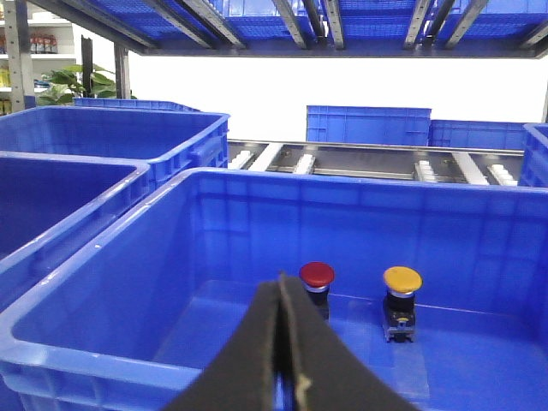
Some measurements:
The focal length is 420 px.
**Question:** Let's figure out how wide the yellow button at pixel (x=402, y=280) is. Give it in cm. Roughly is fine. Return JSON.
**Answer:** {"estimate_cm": 4}

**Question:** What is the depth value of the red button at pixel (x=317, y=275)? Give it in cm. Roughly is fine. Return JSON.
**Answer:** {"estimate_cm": 45}

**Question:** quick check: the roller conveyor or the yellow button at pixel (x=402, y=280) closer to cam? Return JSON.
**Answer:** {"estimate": "yellow button"}

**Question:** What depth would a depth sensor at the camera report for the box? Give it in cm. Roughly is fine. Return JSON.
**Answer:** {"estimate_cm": 23}

